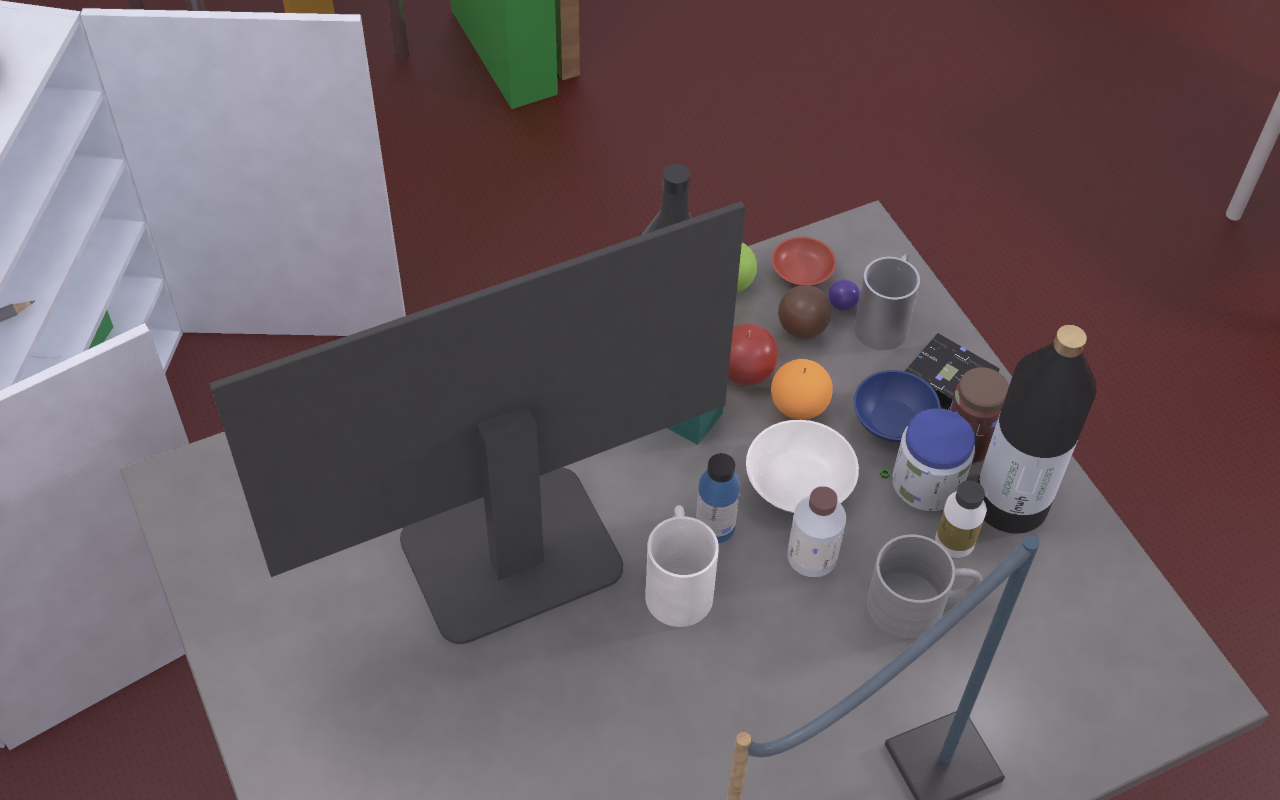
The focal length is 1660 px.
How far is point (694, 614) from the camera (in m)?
1.825
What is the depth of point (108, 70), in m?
2.375
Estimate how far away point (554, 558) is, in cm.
187.8
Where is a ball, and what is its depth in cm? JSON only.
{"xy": [804, 311], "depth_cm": 203.5}
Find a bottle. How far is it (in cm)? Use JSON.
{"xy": [719, 496], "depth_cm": 183.1}
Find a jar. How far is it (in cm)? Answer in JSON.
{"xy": [933, 458], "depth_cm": 185.9}
